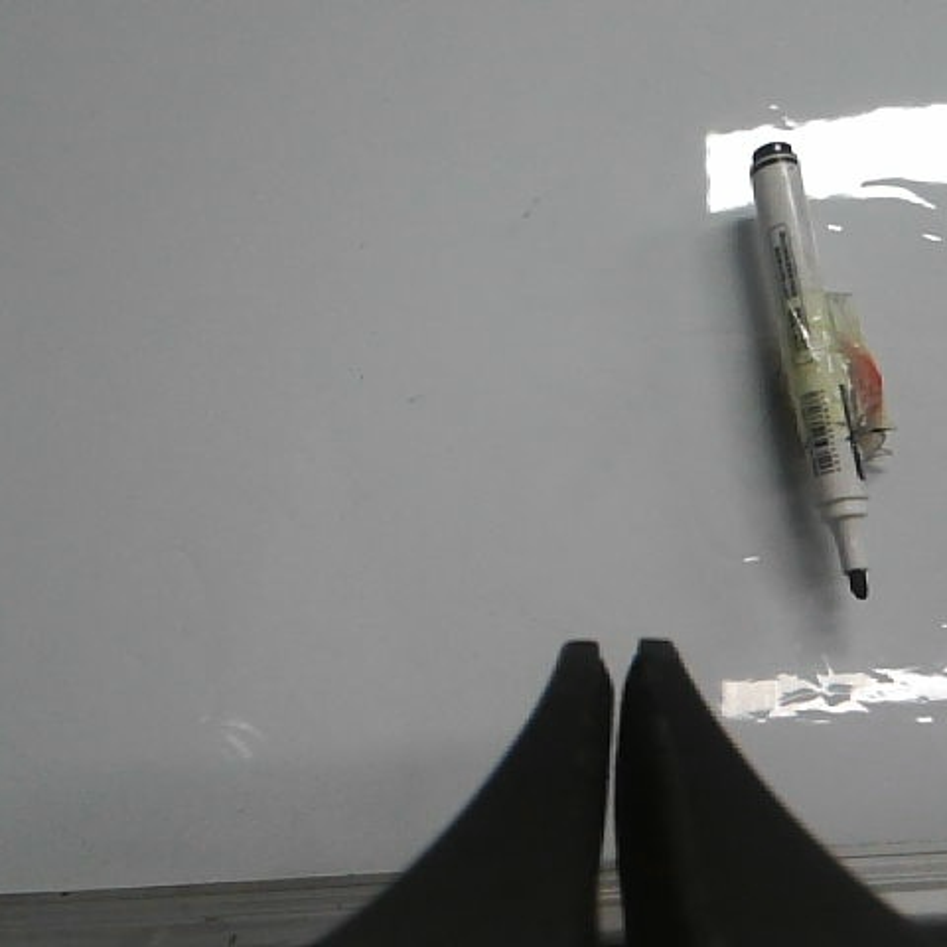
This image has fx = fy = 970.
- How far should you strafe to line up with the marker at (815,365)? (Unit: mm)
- Right by 60 millimetres.
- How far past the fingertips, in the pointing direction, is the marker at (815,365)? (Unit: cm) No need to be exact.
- 17 centimetres.
